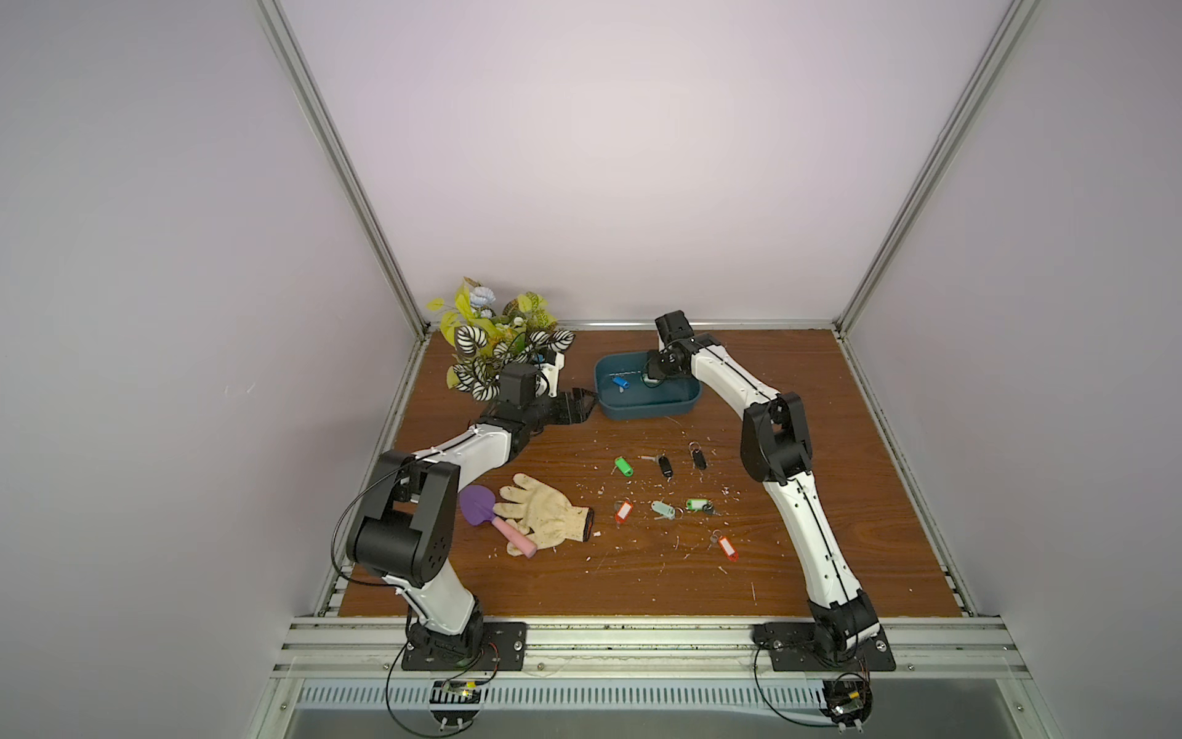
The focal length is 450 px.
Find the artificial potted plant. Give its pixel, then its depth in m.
(486, 334), 0.867 m
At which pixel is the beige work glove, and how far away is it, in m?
(540, 513), 0.898 m
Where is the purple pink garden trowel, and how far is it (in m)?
(478, 500), 0.902 m
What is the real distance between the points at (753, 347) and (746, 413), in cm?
55.9
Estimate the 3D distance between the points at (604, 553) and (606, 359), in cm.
43.0
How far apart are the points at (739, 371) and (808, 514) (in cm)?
24.8
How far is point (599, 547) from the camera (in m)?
0.863
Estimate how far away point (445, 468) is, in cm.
49.9
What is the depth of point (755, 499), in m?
0.925
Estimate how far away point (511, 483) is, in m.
0.946
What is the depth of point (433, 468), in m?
0.500
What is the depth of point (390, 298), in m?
1.154
